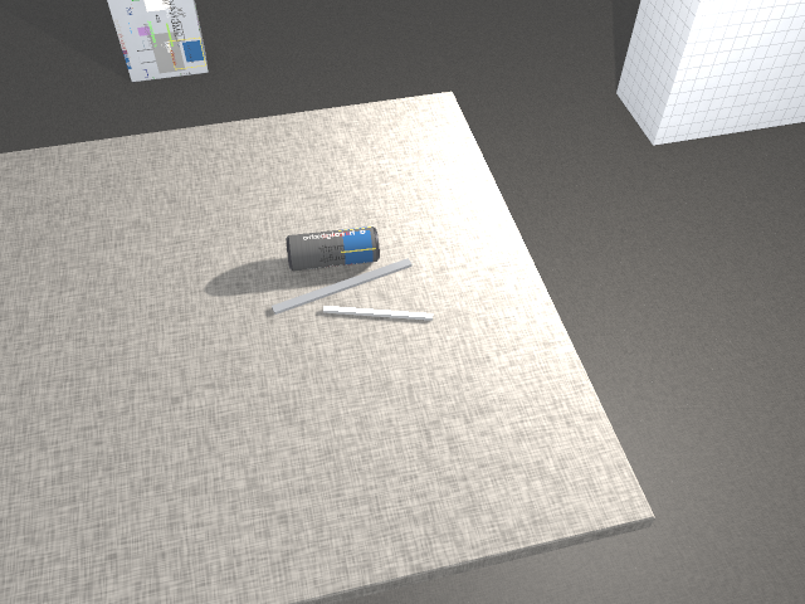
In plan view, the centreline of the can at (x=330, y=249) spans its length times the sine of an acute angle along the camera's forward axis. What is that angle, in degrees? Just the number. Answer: 9
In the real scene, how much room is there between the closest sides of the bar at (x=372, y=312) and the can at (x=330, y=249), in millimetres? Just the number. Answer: 66
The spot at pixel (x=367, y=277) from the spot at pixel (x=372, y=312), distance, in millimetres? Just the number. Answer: 68
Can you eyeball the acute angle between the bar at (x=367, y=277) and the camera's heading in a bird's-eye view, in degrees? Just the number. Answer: 63
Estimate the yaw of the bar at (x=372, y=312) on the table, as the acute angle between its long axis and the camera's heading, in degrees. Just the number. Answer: 86
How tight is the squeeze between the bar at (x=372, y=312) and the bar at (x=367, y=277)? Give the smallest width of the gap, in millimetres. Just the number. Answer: 19
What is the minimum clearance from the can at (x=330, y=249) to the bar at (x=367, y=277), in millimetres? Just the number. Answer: 10
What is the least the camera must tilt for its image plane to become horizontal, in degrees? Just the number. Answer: 40
